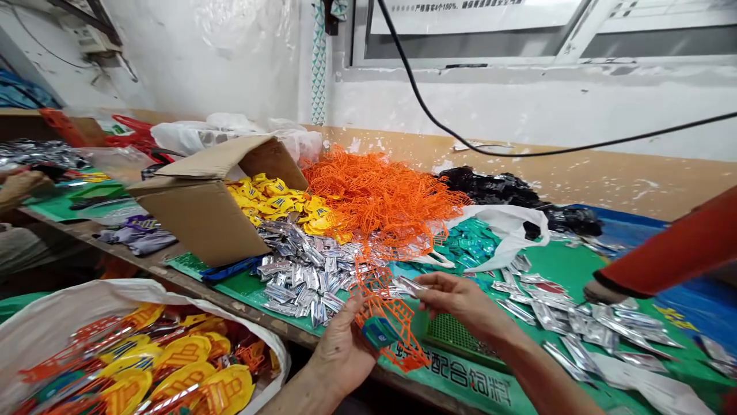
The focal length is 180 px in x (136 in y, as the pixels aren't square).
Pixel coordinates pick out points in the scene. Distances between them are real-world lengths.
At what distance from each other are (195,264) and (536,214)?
0.833 m

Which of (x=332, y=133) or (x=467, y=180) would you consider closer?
(x=467, y=180)

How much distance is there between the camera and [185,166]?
0.305 m

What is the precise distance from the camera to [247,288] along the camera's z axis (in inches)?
14.25

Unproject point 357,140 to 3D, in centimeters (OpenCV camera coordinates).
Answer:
(-1.2, -46.7, 92.1)

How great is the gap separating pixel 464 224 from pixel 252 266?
57.5 centimetres

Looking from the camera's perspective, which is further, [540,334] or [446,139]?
[446,139]

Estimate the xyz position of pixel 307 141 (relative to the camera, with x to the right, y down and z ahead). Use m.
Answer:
(-0.199, -0.343, 0.692)

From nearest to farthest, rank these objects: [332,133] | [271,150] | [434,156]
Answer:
[271,150] → [434,156] → [332,133]

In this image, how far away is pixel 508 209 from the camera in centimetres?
52.5

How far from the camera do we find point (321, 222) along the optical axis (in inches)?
20.68

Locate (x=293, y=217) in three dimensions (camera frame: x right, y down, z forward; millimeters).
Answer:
(-194, 28, 529)

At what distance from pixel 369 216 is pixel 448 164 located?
0.594 m

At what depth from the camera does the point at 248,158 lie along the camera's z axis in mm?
545

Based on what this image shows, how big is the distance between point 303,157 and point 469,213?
0.634 metres

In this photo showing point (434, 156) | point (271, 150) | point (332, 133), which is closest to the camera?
point (271, 150)

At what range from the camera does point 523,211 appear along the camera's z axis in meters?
0.497

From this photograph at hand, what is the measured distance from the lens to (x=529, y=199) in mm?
657

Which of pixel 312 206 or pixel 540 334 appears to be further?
pixel 312 206

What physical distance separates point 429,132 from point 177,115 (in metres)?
1.614

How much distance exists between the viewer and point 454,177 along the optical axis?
0.739 m

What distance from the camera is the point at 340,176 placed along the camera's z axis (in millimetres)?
626

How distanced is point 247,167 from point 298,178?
0.510 ft
